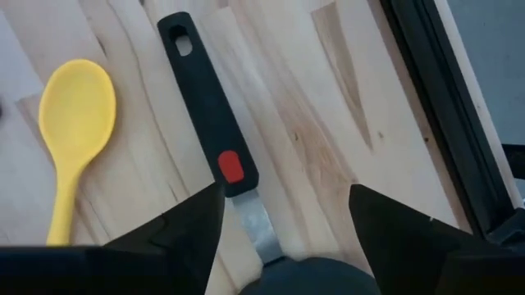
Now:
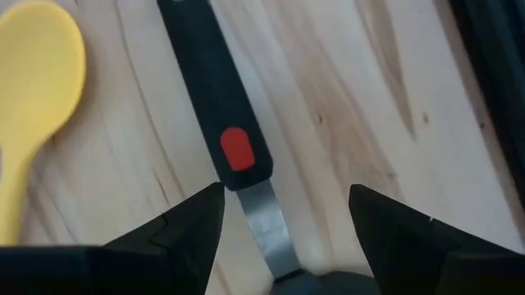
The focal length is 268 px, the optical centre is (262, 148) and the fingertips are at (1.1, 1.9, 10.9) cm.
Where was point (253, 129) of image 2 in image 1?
[242, 150]
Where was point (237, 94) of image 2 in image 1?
[229, 123]
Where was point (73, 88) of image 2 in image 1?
[107, 124]
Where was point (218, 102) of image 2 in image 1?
[215, 130]
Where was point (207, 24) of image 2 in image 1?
[204, 69]
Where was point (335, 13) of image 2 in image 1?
[306, 54]
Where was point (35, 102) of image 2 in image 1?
[79, 135]
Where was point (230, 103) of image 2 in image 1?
[224, 131]
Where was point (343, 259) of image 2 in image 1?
[318, 247]
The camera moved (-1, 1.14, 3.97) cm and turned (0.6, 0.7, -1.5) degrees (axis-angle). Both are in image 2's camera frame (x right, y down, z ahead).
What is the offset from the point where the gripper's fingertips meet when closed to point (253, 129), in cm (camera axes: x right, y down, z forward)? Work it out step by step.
Match in image 1: (242, 150)
Lens distortion: small
Without the rotation = (242, 150) rotated by (-0.6, -0.7, 1.5) degrees = (239, 152)
Disparity in y = 152 - 129 = 23 px
Pixels from centre = 152 - 148 = 4 px
Depth = (focal length · move down - pixels from centre · move ahead) / disparity = (268 · 1.14 - 4 · 3.97) / 23 = (305.52 - 15.88) / 23 = 289.64 / 23 = 12.6 cm
Right of the camera = (x - centre x) · depth / focal length = (253 - 262) · 12.6 / 268 = -0.4 cm
Down from the camera = (y - centre y) · depth / focal length = (129 - 148) · 12.6 / 268 = -0.9 cm
From the fingertips = (right, down, depth) - fingertips = (-0.4, -0.9, 12.6) - (1.1, 1.9, 10.9) = (-1.5, -2.8, 1.7) cm
Is that point where the fingertips would close? no
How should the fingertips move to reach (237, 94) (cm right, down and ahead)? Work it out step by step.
Match in image 1: (229, 123)
Lens distortion: small
Without the rotation = (229, 123) rotated by (-0.6, -0.7, 1.5) degrees = (226, 125)
Disparity in y = 125 - 94 = 31 px
Pixels from centre = 125 - 148 = -23 px
Depth = (focal length · move down - pixels from centre · move ahead) / disparity = (268 · 1.14 - (-23) · 3.97) / 31 = (305.52 - (-91.31)) / 31 = 396.83 / 31 = 12.8 cm
Right of the camera = (x - centre x) · depth / focal length = (237 - 262) · 12.8 / 268 = -1.2 cm
Down from the camera = (y - centre y) · depth / focal length = (94 - 148) · 12.8 / 268 = -2.6 cm
From the fingertips = (right, down, depth) - fingertips = (-1.2, -2.6, 12.8) - (1.1, 1.9, 10.9) = (-2.3, -4.5, 1.9) cm
Is that point where the fingertips would close? no
